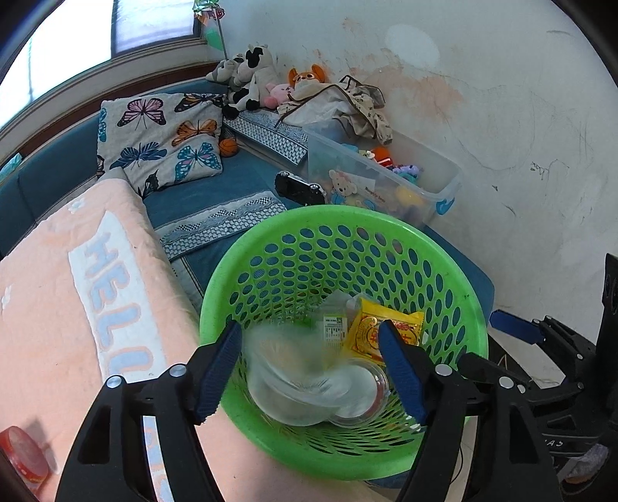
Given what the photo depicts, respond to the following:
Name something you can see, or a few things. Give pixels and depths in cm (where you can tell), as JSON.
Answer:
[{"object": "stained white wall", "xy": [522, 128]}, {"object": "butterfly-print pillow", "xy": [162, 139], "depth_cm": 73.3}, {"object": "clear plastic cup", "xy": [294, 382]}]

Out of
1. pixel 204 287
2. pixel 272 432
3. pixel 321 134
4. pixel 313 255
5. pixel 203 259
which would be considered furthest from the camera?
pixel 321 134

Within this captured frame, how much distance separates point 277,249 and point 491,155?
0.68 metres

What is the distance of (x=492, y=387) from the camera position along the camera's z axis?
5.8 cm

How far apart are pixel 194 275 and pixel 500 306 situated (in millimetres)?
1027

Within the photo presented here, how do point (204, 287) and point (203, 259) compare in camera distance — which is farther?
point (203, 259)

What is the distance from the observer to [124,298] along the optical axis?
178 mm

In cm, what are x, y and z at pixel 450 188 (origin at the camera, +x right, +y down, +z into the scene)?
(34.9, -18.3, 48.7)

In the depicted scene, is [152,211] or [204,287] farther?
[152,211]

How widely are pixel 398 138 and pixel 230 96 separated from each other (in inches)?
32.02

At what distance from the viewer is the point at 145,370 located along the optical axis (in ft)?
0.47

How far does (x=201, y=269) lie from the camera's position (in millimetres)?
572

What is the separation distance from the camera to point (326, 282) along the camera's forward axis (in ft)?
1.14

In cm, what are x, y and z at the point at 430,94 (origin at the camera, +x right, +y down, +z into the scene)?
(37.6, -51.7, 52.1)

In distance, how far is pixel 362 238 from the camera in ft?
0.94

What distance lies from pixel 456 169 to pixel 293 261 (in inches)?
25.16

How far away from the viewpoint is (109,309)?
167 mm

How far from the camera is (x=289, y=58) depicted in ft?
2.53
